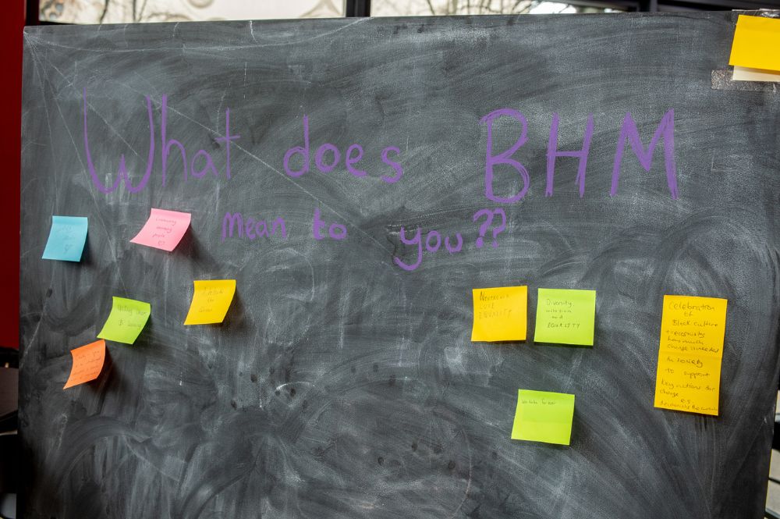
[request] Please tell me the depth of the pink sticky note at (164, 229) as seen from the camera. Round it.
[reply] Roughly 134 centimetres from the viewpoint.
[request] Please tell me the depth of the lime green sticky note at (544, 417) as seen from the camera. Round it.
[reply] Roughly 116 centimetres from the viewpoint.
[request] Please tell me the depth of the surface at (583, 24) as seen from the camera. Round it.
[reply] Roughly 114 centimetres from the viewpoint.
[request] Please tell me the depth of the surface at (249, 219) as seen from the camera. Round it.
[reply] Roughly 129 centimetres from the viewpoint.
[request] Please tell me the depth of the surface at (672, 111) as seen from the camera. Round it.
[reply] Roughly 111 centimetres from the viewpoint.
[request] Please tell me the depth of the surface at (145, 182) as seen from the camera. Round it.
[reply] Roughly 136 centimetres from the viewpoint.
